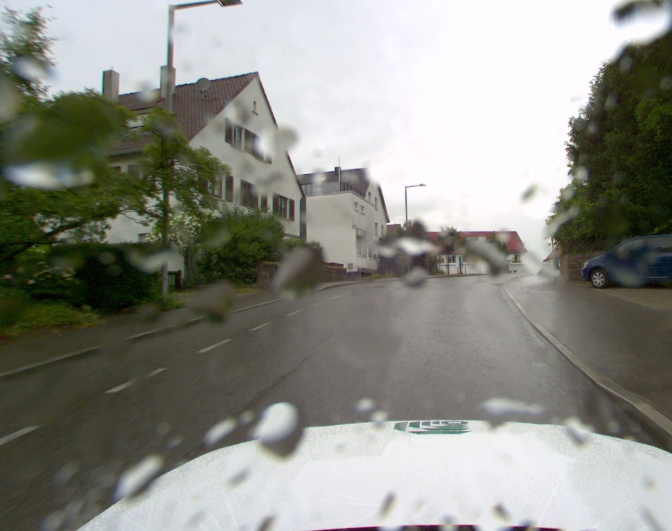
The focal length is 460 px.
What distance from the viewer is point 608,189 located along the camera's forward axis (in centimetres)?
1373

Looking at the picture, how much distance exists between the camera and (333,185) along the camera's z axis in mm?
38363

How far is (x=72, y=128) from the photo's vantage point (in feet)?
31.9

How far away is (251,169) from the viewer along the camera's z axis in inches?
989

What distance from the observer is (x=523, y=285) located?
16467 millimetres

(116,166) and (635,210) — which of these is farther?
(635,210)

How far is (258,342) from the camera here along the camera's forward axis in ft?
26.4

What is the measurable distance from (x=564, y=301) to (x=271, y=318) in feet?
23.5

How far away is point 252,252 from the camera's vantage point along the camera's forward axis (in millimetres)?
18274

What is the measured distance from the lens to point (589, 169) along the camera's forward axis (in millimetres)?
14862

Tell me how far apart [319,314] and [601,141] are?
492 inches

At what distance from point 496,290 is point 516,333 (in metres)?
8.38

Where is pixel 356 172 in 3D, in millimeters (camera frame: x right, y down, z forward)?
(2294, -9346, 46606)

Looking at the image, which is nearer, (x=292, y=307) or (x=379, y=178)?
(x=292, y=307)

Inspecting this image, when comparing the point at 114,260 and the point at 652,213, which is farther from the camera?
the point at 652,213

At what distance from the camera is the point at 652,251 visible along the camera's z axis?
1210 cm

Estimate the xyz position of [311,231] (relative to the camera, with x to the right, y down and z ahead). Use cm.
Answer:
(-165, -277, 3796)

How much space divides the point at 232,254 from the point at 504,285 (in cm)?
1064

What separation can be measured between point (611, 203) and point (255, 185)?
1789cm

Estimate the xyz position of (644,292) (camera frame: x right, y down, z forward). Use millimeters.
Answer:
(8531, 747, 11277)

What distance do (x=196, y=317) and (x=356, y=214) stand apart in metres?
27.8

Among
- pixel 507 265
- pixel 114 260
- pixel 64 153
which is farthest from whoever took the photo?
pixel 507 265

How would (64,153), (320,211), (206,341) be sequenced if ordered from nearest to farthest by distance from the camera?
(206,341) < (64,153) < (320,211)
